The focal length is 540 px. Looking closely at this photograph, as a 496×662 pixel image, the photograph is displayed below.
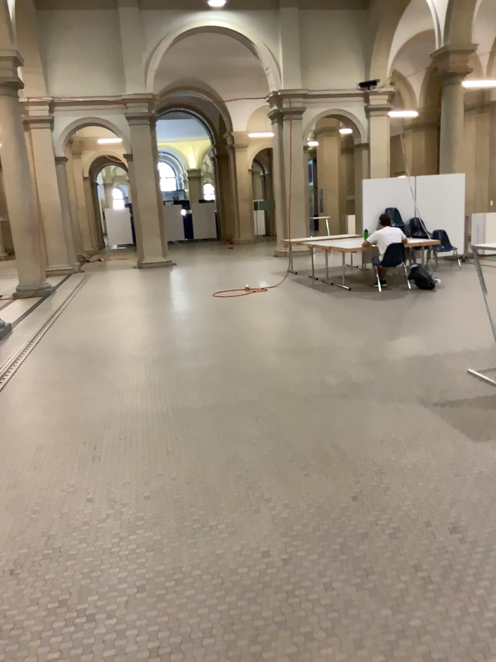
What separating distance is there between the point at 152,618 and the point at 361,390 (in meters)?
2.71

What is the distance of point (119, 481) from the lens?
10.4 ft

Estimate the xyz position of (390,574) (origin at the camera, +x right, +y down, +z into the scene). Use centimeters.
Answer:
(59, 103, 223)

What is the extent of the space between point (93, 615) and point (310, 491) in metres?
1.26

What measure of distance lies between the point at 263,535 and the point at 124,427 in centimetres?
173

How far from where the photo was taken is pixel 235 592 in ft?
7.21

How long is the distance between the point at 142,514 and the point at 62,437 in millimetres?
1330

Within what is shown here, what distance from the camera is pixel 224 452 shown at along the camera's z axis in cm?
345

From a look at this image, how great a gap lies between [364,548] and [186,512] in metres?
0.92

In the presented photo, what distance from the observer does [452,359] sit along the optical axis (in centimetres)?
493

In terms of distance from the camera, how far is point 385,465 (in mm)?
3143

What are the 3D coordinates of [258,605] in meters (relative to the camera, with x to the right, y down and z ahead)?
(0.04, 1.10, 2.12)

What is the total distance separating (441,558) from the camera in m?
2.30

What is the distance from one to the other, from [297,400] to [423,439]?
110 cm

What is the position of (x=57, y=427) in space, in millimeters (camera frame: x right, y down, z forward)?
(-1422, 770, 4066)

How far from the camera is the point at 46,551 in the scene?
2.55m

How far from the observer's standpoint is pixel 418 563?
7.48ft

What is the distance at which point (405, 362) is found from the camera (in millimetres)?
4977
